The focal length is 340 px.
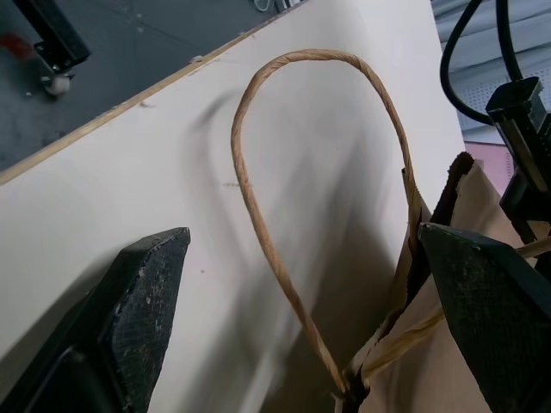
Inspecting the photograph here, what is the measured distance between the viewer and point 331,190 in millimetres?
190

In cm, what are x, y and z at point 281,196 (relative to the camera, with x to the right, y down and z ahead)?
(0.4, -0.4, 15.0)

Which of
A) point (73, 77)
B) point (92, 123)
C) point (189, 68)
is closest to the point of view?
point (92, 123)

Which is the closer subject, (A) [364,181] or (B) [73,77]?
(A) [364,181]

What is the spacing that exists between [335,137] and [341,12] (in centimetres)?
10.1

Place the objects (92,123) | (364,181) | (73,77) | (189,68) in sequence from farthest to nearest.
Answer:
(73,77) → (364,181) → (189,68) → (92,123)

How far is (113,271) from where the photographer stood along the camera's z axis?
2.77 inches

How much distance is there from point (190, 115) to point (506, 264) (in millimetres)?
98

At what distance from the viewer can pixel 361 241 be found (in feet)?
0.711

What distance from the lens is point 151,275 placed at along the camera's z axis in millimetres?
74

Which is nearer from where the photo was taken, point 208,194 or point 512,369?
point 512,369

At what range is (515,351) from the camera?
0.065 m

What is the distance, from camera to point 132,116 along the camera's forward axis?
97 mm

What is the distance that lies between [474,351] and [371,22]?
0.929 feet

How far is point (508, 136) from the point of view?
0.157 meters

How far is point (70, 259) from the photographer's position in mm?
80

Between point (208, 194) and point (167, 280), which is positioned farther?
point (208, 194)

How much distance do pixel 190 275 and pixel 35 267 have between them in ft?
0.142

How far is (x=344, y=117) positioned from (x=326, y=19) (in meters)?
0.063

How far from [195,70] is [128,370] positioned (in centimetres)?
9.5

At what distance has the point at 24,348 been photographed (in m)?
0.071

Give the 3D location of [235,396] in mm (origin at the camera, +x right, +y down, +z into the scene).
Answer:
(-13, 67, 118)

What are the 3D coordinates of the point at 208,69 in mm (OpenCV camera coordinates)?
(-23, -50, 123)
